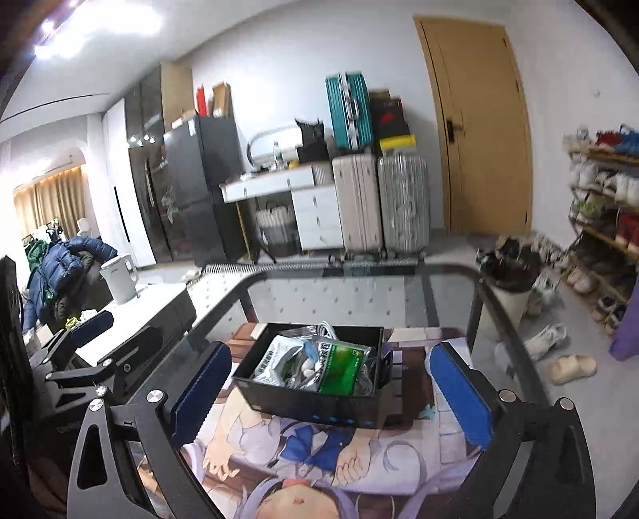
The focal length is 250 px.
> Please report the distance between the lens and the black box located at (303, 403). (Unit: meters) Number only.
0.25
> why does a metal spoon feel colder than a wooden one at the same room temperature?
metal conducts heat away from your hand faster than wood does.
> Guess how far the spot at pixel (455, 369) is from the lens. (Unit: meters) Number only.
0.08
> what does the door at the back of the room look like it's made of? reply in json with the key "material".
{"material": "wood"}
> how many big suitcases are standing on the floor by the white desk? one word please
two
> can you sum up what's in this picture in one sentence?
a gripper with blue pads hovers over a table with an anime-style mat and a box of packets on it, in a room with suitcases, a desk and racks of shoes.
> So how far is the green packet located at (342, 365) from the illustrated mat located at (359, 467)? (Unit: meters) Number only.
0.12
